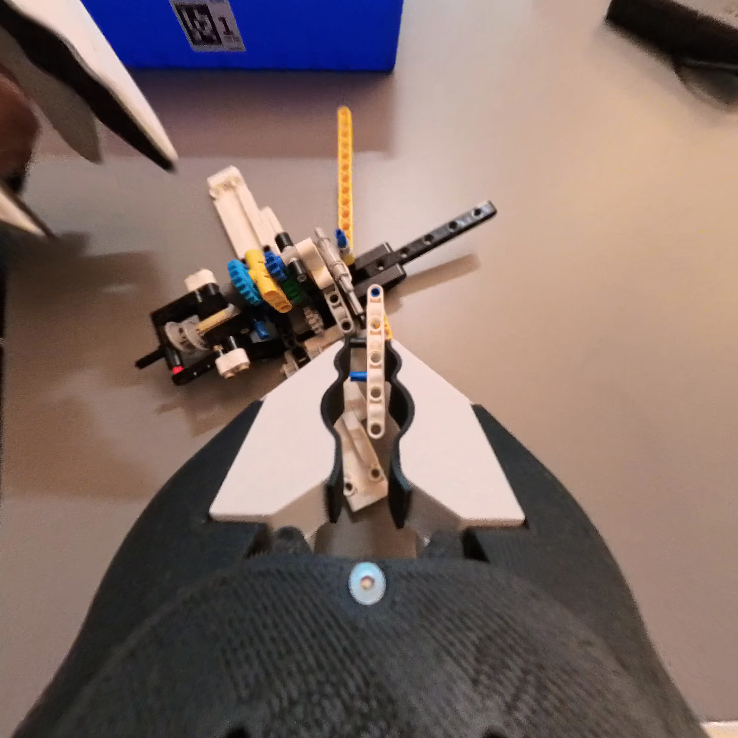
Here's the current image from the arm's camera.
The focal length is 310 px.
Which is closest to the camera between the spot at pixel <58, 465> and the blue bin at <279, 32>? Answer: spot at pixel <58, 465>
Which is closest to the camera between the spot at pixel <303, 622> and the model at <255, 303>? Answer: spot at pixel <303, 622>
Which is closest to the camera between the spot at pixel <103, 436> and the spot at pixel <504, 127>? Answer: spot at pixel <103, 436>
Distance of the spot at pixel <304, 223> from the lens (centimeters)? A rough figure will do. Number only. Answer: 21
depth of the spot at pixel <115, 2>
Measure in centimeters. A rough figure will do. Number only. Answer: 21
